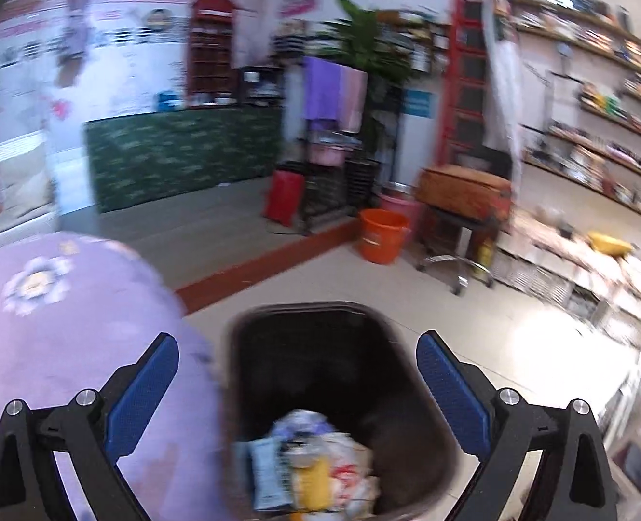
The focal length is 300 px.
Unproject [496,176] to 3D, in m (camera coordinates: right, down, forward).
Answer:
(0.978, -0.454, 1.391)

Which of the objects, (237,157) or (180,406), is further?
(237,157)

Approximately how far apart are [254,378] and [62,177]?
2.642 m

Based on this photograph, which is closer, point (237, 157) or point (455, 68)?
point (455, 68)

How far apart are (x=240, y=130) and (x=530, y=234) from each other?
2.445 metres

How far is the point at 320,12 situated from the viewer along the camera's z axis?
2066 millimetres

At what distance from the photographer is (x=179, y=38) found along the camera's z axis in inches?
77.54

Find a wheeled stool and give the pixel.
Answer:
(462,226)

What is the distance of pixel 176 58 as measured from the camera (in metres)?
2.063

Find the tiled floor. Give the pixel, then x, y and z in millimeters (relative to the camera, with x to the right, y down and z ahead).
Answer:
(515,337), at (955, 376, 1189)

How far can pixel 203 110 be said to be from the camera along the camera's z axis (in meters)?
2.153

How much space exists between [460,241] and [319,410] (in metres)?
1.472

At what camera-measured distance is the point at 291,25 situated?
2.237 m

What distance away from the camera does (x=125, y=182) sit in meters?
1.891

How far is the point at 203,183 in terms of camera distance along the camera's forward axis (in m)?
2.388

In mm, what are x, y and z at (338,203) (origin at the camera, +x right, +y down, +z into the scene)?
(122, -373, 1920)

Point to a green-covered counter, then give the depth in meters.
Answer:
[187,158], 2.198 meters

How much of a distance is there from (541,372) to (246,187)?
8.163ft

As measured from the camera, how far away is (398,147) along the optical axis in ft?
7.112
